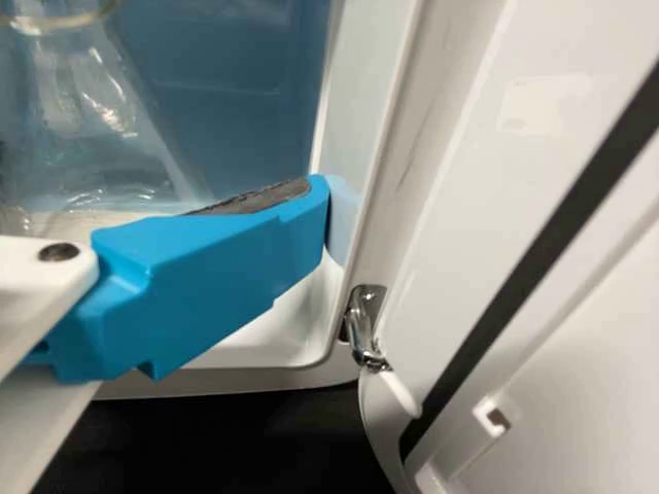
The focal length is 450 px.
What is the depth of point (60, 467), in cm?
16.8
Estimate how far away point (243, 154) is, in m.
0.27
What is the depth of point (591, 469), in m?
0.10
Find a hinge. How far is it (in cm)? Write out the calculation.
Location: (365, 303)
Endpoints: (363, 285), (368, 369)
Size in the image = sqrt((368 - 363)^2 + (369 - 285)^2) = 84 px
Physical size: about 2.8 cm
Distance from the camera = focal length * physical size / size in the image = 450 * 2.8 / 84 = 15.0 cm
